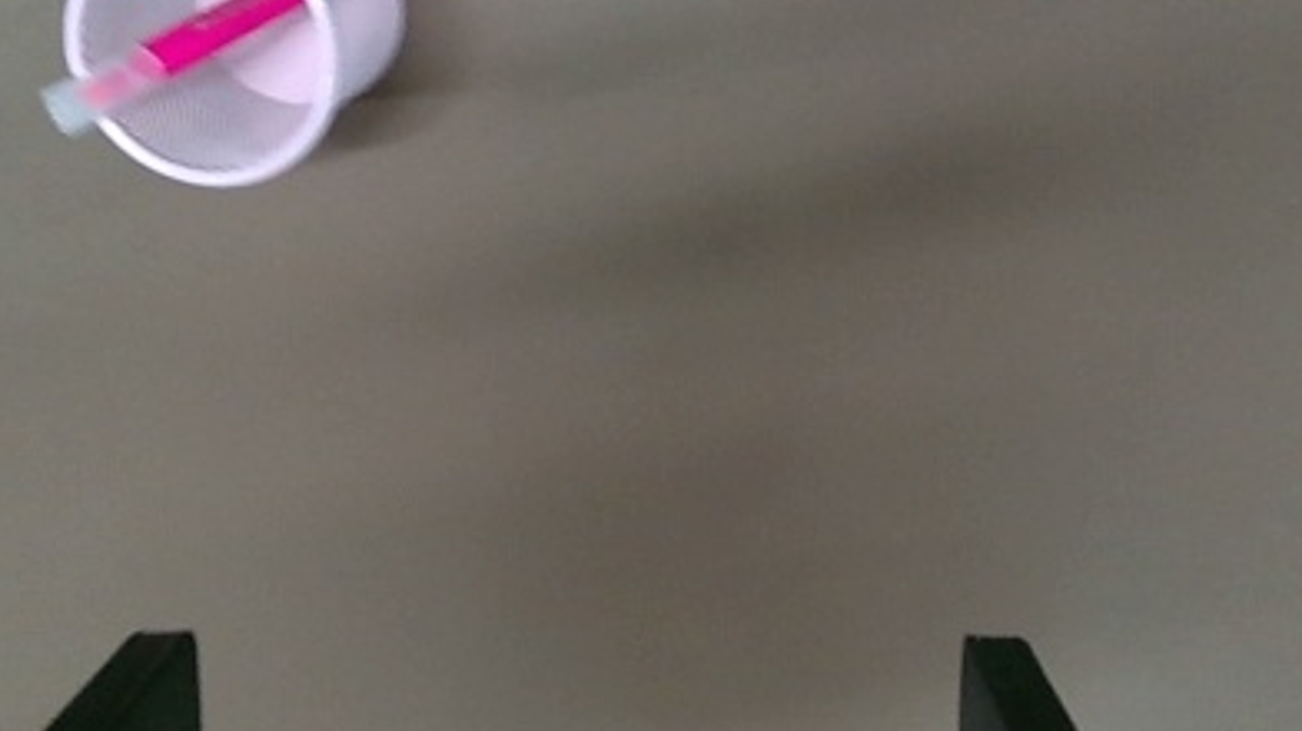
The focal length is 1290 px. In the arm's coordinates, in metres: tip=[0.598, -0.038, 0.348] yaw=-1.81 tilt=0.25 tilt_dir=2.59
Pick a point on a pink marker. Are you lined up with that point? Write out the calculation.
Pink marker: pixel (84, 98)
Going straight down, the gripper lands at: (710, 48)
Offset right in the image ≈ -0.197 m
Offset up in the image ≈ 0.009 m (measured parallel to the ground, though from here the point appears below the landing spot)
Image right, in the arm's axes = (cos(yaw), sin(yaw)) = (cos(-1.81), sin(-1.81)) = (-0.237, -0.972)
Image up, in the arm's axes = (-sin(yaw), cos(yaw)) = (0.972, -0.237)
Move = offset right * image right + offset up * image up = -0.197 * (-0.237, -0.972) + 0.009 * (0.972, -0.237) = (0.055, 0.189) m
New position = tip + move = (0.598, -0.038) + (0.055, 0.189) = (0.653, 0.151) m
Length of the move = sqrt(0.055^2 + 0.189^2) = 0.197 m
Lined up (within 0.02 m)? 0.197 >= 0.02, so no
